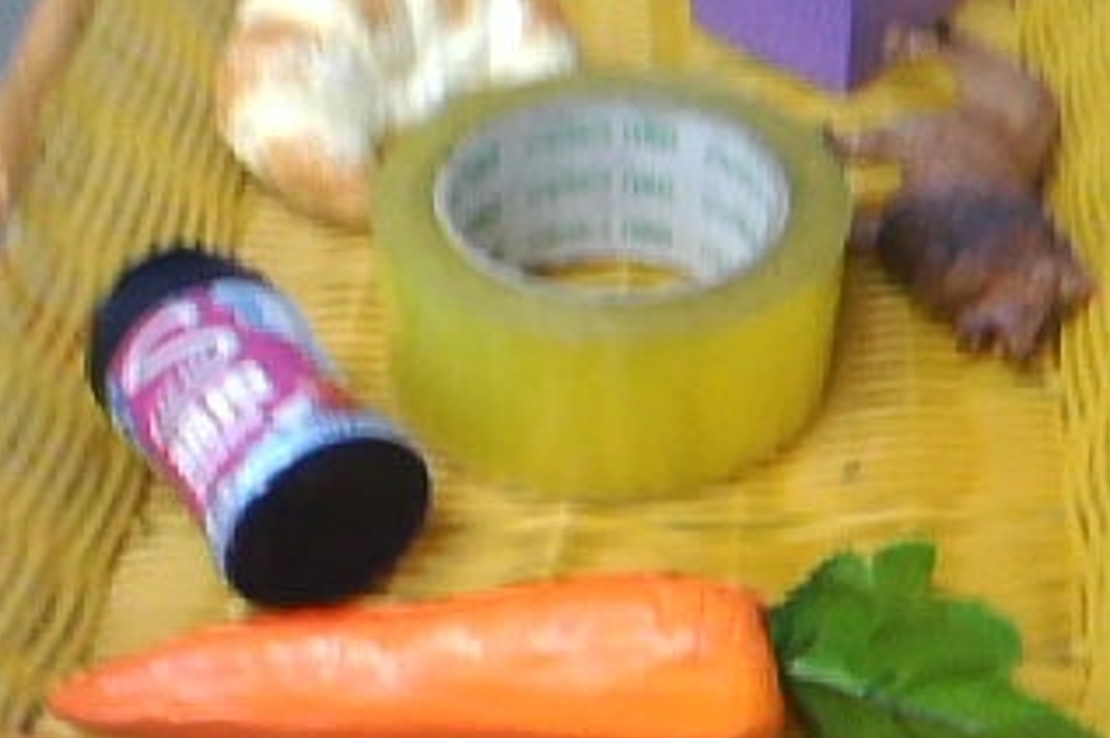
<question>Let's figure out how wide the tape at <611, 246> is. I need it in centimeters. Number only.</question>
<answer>9.9</answer>
